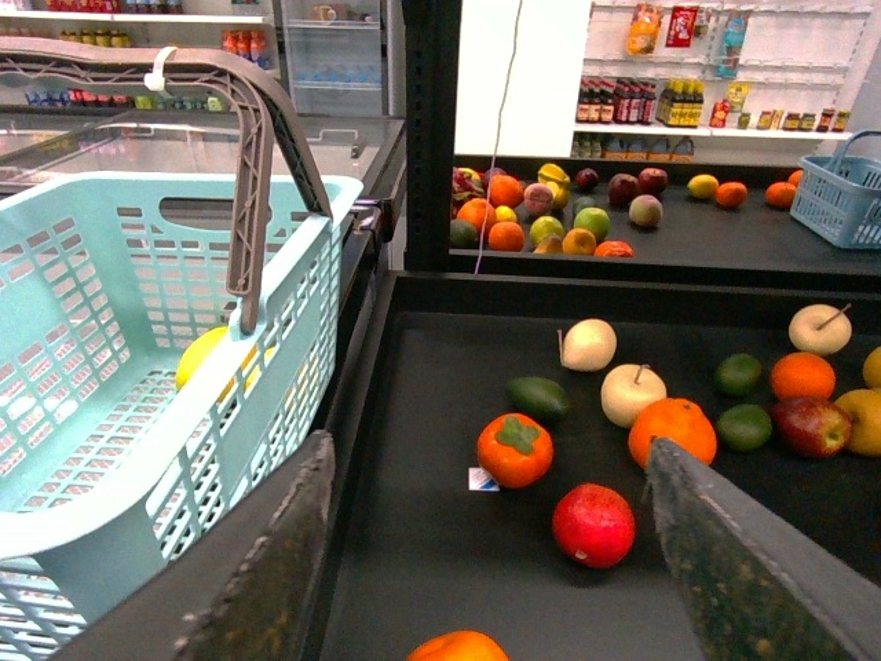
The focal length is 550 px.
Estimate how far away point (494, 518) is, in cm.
60.8
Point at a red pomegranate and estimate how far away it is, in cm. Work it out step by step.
Pixel: (592, 523)
Opposite edges: (562, 500), (628, 553)
Apparent span = √((628 - 562)² + (553 - 500)²) = 85 px
True span ≈ 8.0 cm
Depth = focal length · true span / apparent span = 550 · 8.0 / 85 = 51.8 cm
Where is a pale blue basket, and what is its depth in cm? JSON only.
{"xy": [97, 415], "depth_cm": 49.1}
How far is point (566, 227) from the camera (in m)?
1.358
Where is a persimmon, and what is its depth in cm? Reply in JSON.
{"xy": [512, 449], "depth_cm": 62.4}
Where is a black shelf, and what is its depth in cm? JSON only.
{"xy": [415, 552], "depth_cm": 56.9}
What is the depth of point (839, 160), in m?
1.431
